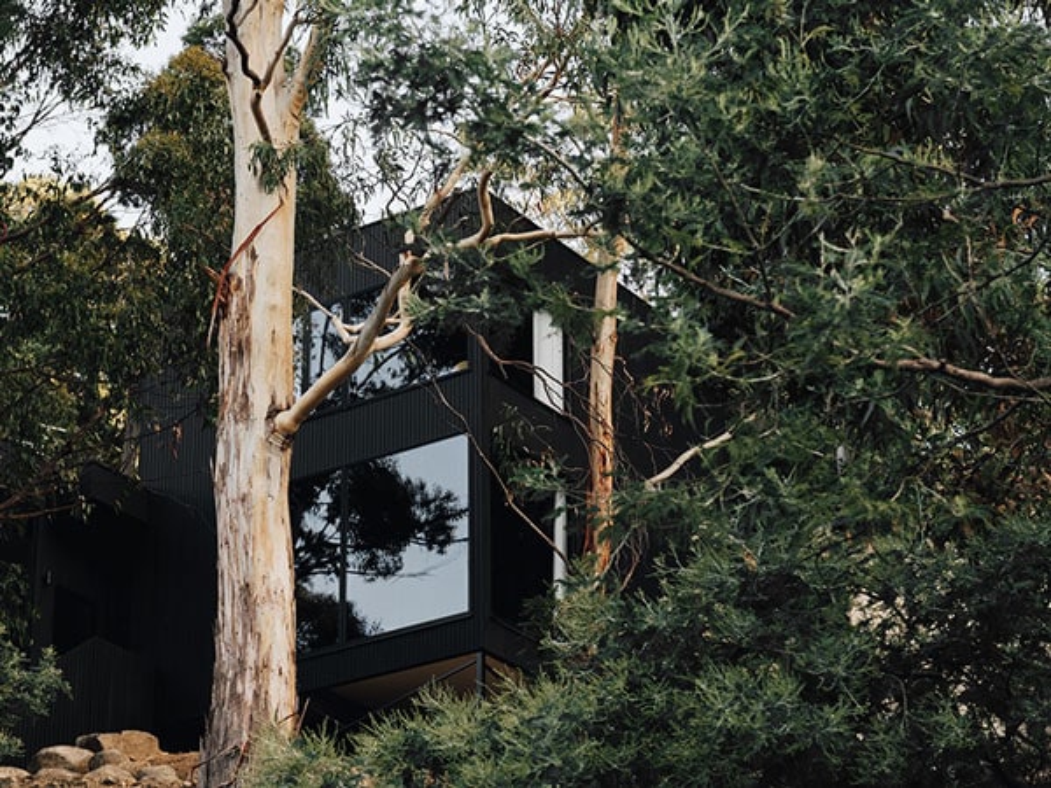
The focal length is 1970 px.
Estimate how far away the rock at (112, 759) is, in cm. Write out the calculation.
Endpoints: (88, 761), (131, 761)
True size ≈ 36.8 cm
Apparent size = 131 − 88 = 43 px
Distance from the camera = focal length × true size / apparent size = 1970 × 36.8 / 43 = 1686.0 cm
